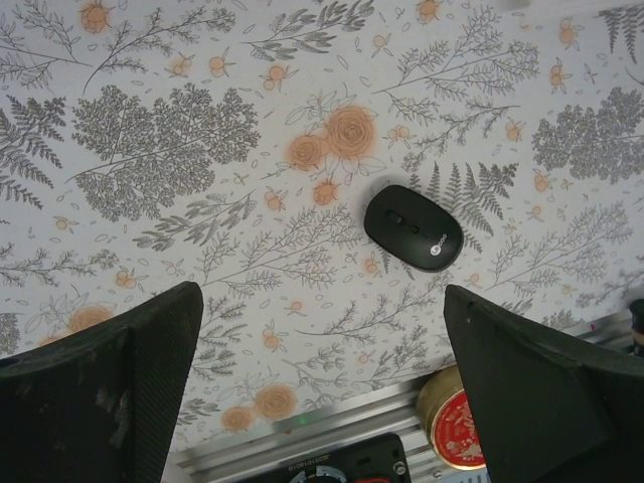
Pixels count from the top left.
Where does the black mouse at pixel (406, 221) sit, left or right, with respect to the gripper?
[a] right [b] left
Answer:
a
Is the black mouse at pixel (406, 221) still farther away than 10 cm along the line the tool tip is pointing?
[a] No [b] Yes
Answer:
b
